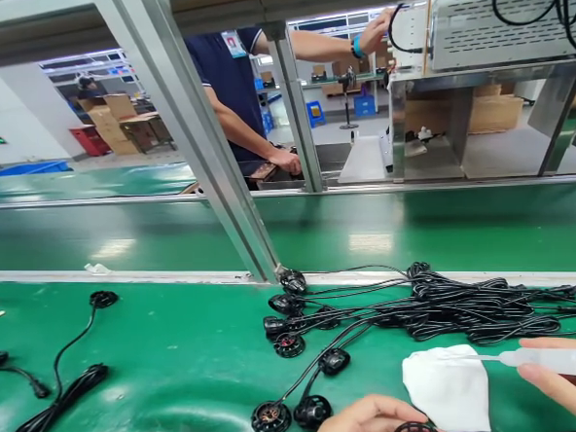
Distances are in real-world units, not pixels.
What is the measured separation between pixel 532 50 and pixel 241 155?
1008 mm

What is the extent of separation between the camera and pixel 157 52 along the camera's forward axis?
0.315 m

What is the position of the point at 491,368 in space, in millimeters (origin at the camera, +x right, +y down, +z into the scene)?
(223, 220, 278)

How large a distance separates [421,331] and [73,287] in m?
0.679

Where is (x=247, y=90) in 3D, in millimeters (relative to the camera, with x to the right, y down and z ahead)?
(-129, -579, 1228)

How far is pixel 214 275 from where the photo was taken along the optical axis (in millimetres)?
577

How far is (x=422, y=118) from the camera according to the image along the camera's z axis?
118.7 cm

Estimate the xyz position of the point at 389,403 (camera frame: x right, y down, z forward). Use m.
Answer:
(0.085, 0.209, 0.220)

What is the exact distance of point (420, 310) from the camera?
349 millimetres

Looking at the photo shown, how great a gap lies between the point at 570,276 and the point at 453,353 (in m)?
0.260

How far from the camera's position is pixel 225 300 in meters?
0.503

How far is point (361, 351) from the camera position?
34.0 cm

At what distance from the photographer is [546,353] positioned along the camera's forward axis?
0.656ft

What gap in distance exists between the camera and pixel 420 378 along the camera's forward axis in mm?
281

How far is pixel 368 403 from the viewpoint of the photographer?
0.222 m

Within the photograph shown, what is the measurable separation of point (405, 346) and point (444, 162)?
811mm
